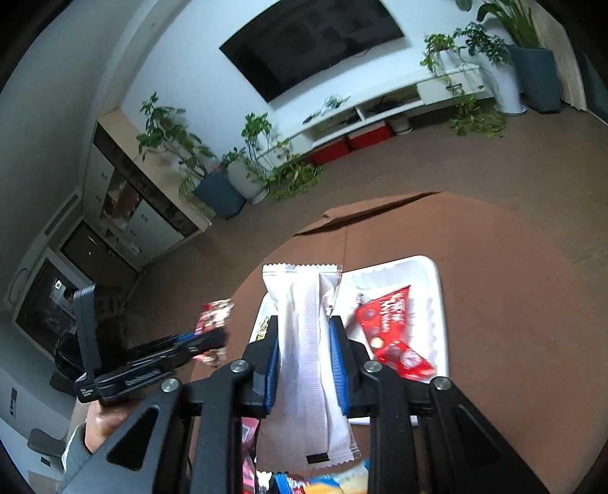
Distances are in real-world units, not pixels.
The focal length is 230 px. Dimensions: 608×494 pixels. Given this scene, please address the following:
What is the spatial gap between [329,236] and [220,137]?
86.88 inches

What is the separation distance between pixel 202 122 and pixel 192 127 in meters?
0.142

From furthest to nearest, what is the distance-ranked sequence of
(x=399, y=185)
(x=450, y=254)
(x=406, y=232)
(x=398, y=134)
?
(x=398, y=134)
(x=399, y=185)
(x=406, y=232)
(x=450, y=254)

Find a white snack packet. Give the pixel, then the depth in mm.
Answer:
(304, 334), 104 mm

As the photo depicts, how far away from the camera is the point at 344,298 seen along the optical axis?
311 mm

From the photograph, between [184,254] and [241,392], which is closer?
[241,392]

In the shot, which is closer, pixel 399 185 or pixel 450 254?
pixel 450 254

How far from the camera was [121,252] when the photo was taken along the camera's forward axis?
148.34 inches

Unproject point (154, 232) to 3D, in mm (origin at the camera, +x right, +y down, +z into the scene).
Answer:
(-2480, -506, 3239)

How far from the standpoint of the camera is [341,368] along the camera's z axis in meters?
0.079

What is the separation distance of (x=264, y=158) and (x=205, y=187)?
28.85 inches

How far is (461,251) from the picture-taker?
0.256 meters

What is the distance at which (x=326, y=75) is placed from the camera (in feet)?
4.877

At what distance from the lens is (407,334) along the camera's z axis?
8.66 inches

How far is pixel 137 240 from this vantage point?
350.8cm

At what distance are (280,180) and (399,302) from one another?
2.125 m

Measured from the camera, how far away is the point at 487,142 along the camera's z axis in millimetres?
977

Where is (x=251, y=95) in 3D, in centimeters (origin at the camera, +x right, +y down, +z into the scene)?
(-48.2, -151.9, 167.5)
